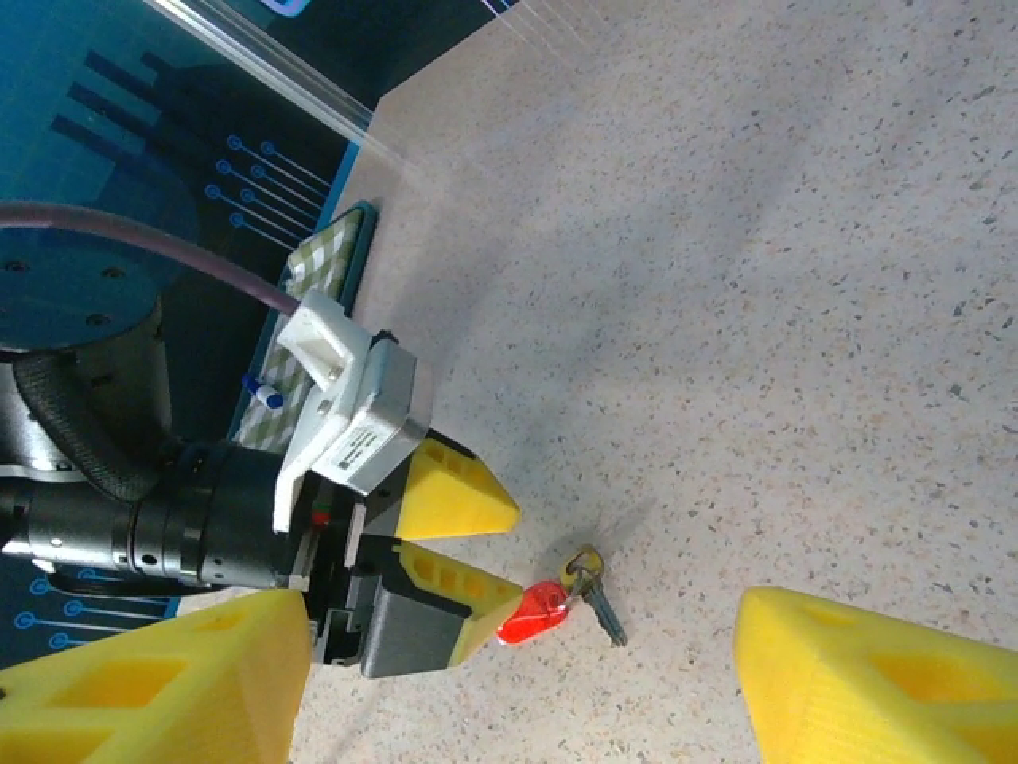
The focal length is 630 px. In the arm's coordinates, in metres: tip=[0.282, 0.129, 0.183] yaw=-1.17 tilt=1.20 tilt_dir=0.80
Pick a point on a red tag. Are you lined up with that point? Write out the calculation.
Red tag: at (543, 611)
Where the gripper would land, going straight down: (903, 707)
Gap right in the image ≈ -0.146 m
Gap up in the image ≈ 0.053 m
Image right, in the arm's axes = (cos(yaw), sin(yaw)) = (cos(-1.17), sin(-1.17)) = (0.390, -0.921)
Image up, in the arm's axes = (-sin(yaw), cos(yaw)) = (0.921, 0.390)
Move = gap right × image right + gap up × image up = -0.146 × (0.390, -0.921) + 0.053 × (0.921, 0.390) = (-0.008, 0.155) m
Target = tip + move = (0.282, 0.129) + (-0.008, 0.155) = (0.274, 0.284) m
Length of the move = √((-0.008)² + 0.155²) = 0.155 m
Lined up (within 0.02 m)? 0.155 ≥ 0.02, so no
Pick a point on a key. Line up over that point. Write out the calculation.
Key: at (581, 573)
Where the gripper would land, going straight down: (903, 707)
Gap right in the image ≈ -0.124 m
Gap up in the image ≈ 0.068 m
Image right, in the arm's axes = (cos(yaw), sin(yaw)) = (cos(-1.17), sin(-1.17)) = (0.390, -0.921)
Image up, in the arm's axes = (-sin(yaw), cos(yaw)) = (0.921, 0.390)
Move = gap right × image right + gap up × image up = -0.124 × (0.390, -0.921) + 0.068 × (0.921, 0.390) = (0.014, 0.141) m
Target = tip + move = (0.282, 0.129) + (0.014, 0.141) = (0.296, 0.270) m
Length of the move = √(0.014² + 0.141²) = 0.142 m
Lined up already (within 0.02 m)? 0.142 ≥ 0.02, so no
